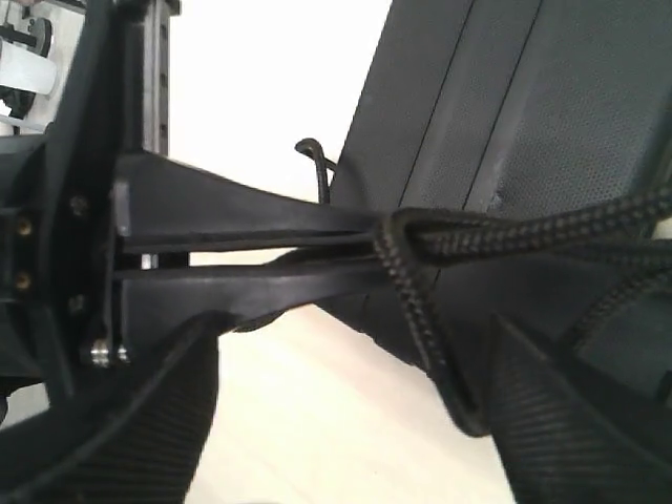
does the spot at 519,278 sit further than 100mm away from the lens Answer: yep
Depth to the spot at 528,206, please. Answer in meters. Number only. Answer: 0.248
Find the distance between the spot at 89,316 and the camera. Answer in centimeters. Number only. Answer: 15.2
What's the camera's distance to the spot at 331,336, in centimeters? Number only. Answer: 40.2
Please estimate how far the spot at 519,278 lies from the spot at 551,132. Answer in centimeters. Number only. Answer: 7.0
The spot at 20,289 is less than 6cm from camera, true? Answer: nope
